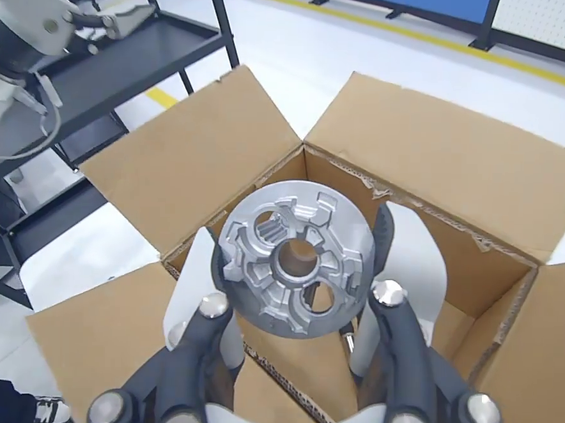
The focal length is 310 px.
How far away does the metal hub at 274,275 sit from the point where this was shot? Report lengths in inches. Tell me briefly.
The depth of the metal hub at 274,275 is 4.3 inches.
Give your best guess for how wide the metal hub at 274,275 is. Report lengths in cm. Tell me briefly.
The physical width of the metal hub at 274,275 comes out to 5.2 centimeters.
